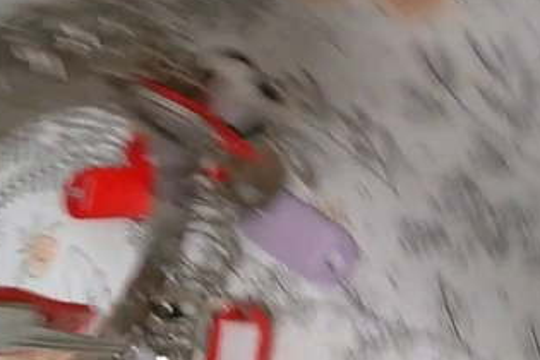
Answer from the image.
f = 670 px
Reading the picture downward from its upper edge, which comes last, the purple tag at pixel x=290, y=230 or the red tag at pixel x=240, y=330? the red tag
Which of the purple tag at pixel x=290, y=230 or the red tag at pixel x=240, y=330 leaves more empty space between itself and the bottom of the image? the purple tag
